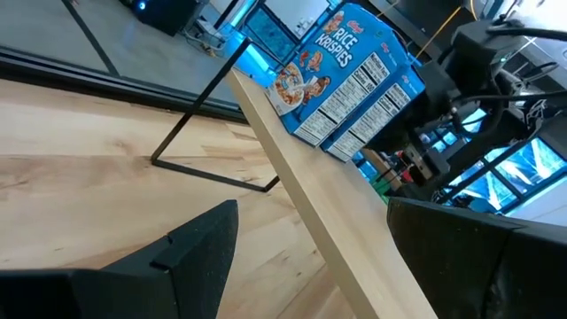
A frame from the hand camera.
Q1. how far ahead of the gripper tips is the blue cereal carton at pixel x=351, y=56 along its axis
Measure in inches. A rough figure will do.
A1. Around 6 inches to go.

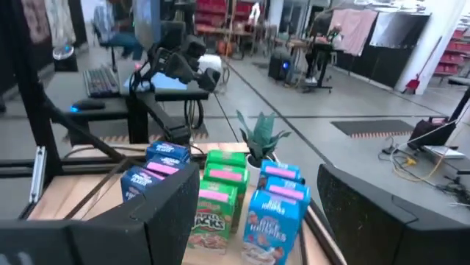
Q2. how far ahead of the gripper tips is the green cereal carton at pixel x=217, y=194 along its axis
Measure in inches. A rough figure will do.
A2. Around 9 inches to go.

